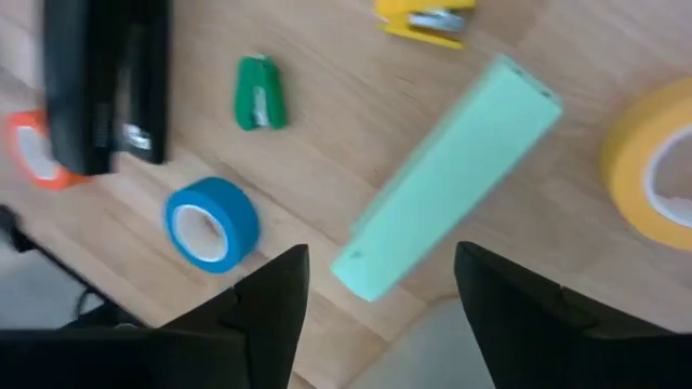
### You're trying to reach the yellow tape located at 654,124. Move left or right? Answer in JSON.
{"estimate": "right"}

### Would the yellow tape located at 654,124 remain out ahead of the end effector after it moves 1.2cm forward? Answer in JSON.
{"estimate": true}

